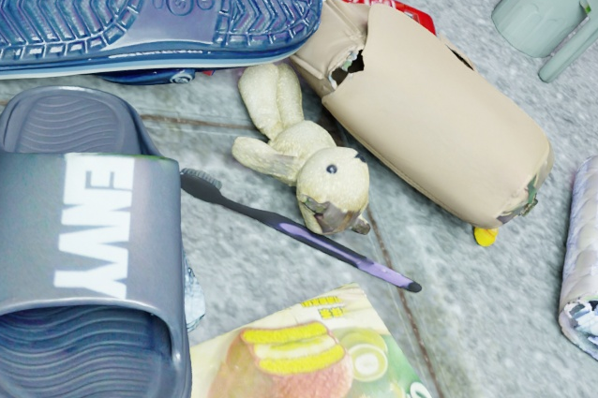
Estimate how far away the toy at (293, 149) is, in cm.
59.5
